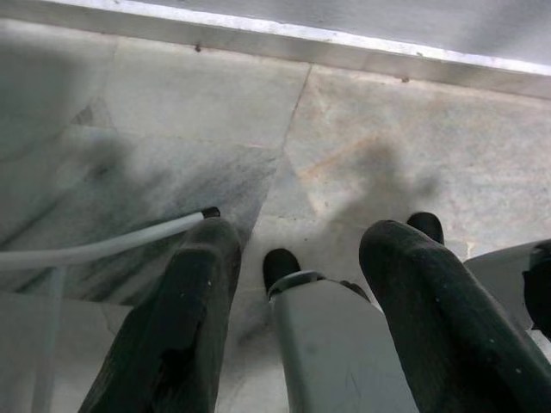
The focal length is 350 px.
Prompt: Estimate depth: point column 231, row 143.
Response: 64.6 cm

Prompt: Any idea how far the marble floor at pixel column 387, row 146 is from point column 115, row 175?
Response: 50.9 cm

